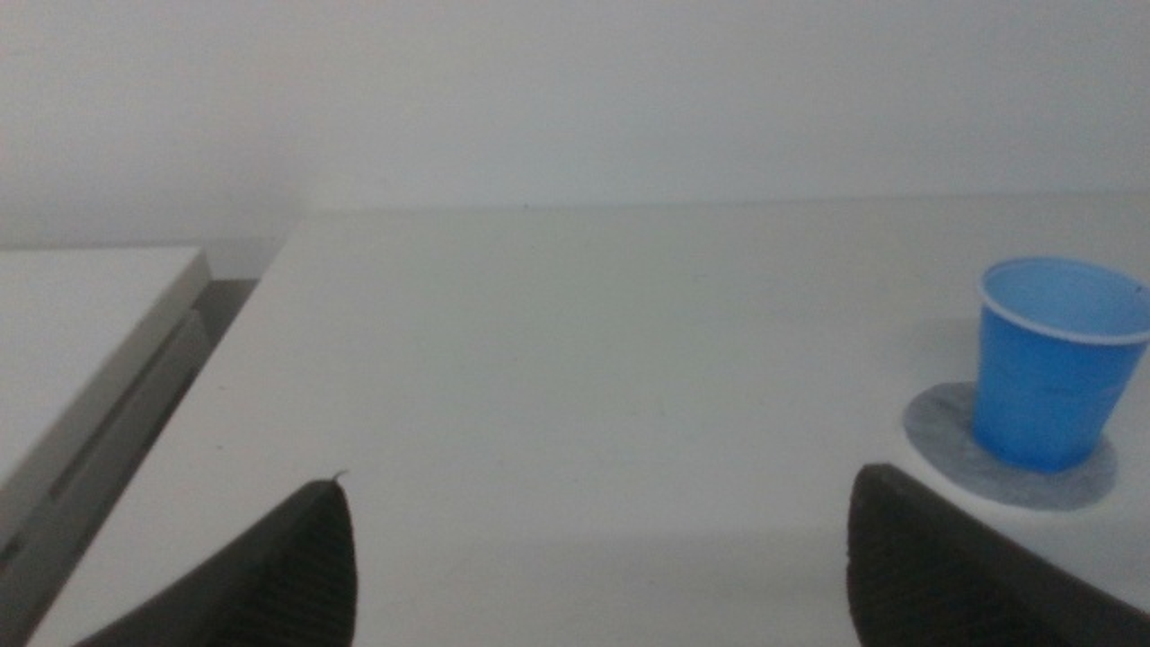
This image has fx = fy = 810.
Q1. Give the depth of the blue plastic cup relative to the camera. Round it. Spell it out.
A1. thirty-one centimetres

